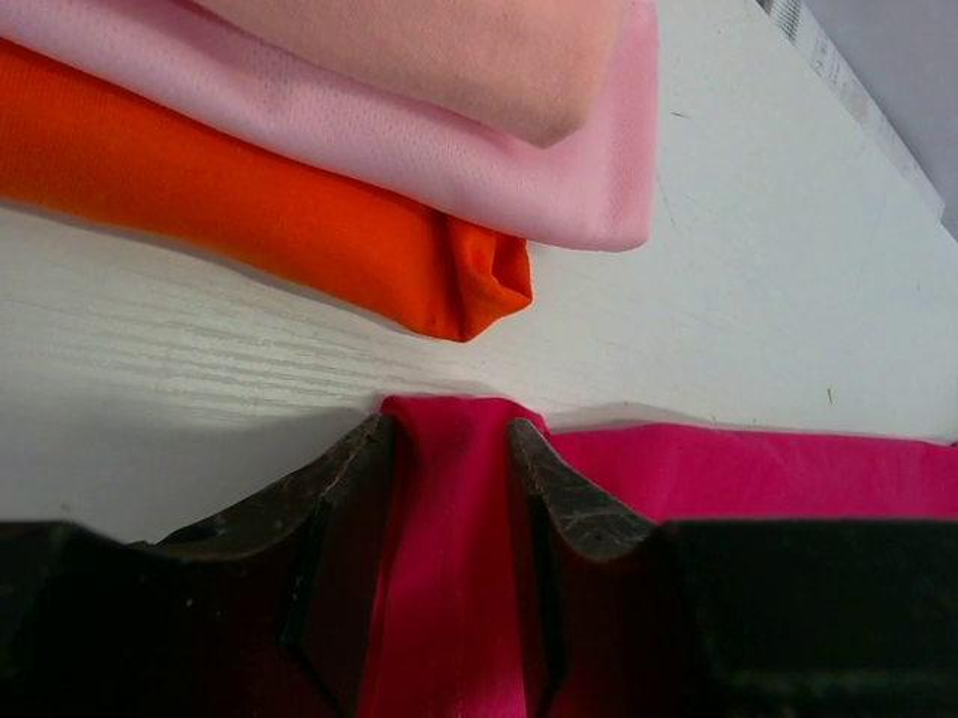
The left/right displacement of the folded orange shirt near (271, 225) relative to the tool tip is 3.4 cm left.
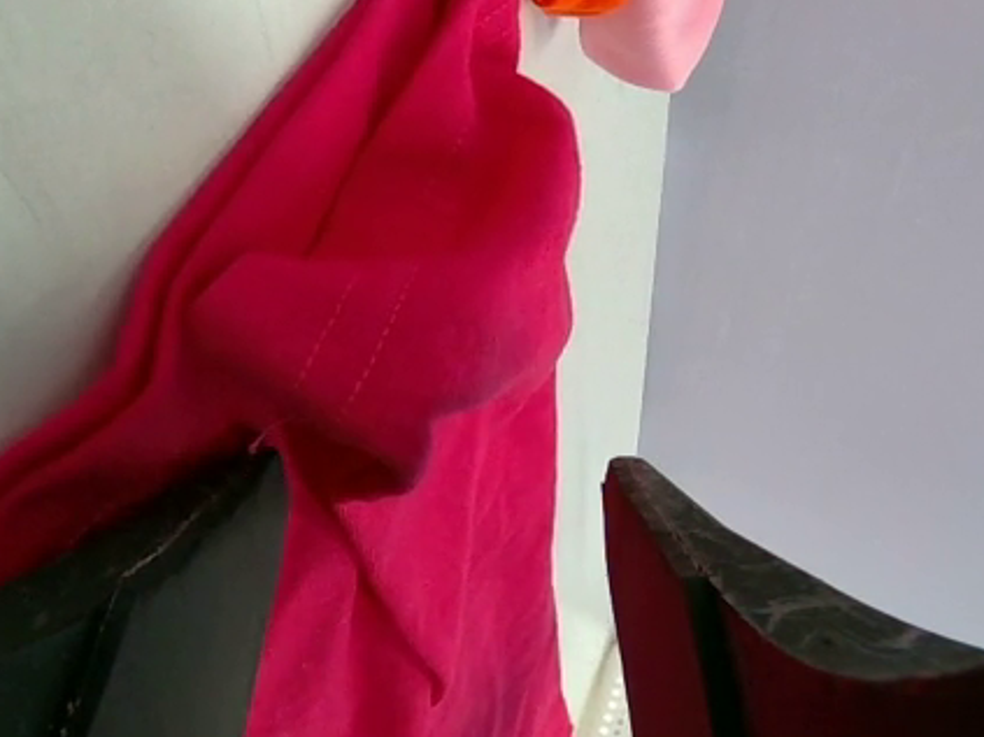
The left/right displacement of the bunched red sleeve near (396, 340) relative to the tool tip is 0.5 cm left.
